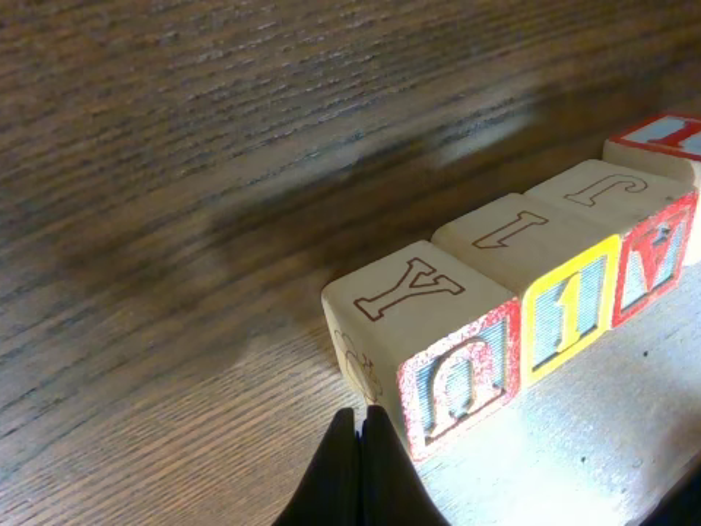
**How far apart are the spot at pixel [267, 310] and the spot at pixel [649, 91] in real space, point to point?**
4.9 in

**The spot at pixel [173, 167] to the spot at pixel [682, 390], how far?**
11.4 in

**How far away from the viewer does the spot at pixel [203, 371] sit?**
3.9 in

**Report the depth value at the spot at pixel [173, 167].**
3.2 in

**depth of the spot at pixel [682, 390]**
10.0 in

